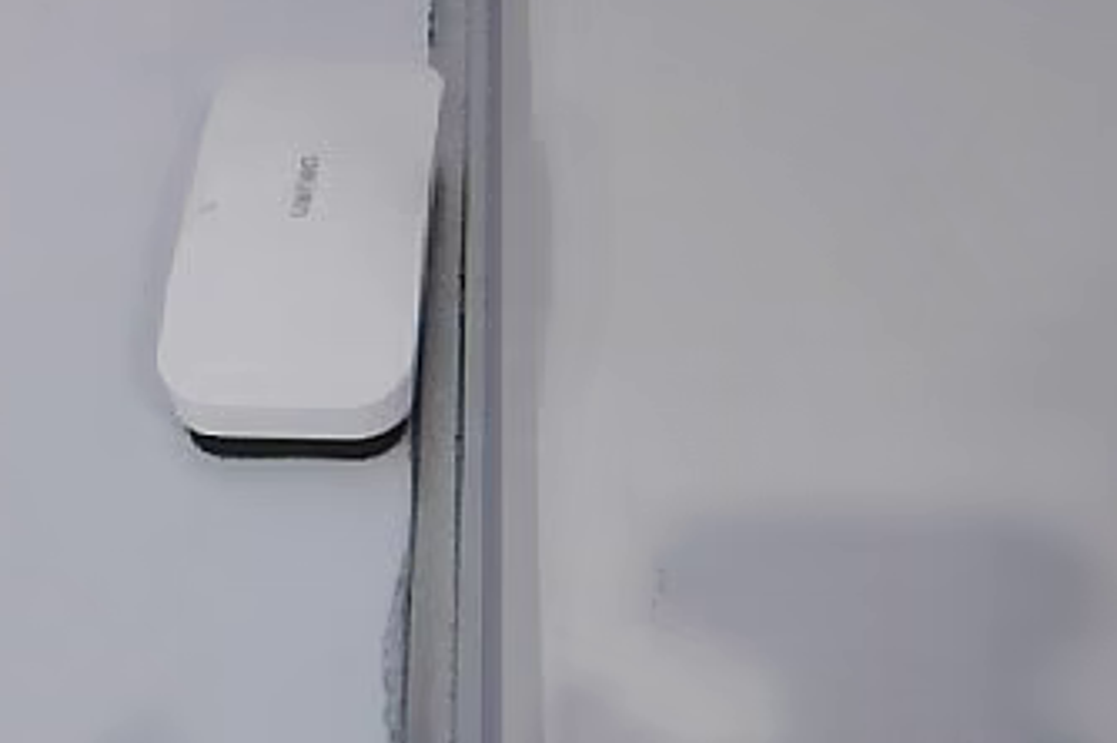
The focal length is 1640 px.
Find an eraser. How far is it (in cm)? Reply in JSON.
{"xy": [302, 252], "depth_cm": 40.2}
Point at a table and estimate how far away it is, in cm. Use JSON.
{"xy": [974, 379], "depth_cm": 42.0}
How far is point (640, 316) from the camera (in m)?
0.438
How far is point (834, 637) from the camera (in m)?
0.374
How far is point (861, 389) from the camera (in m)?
0.420
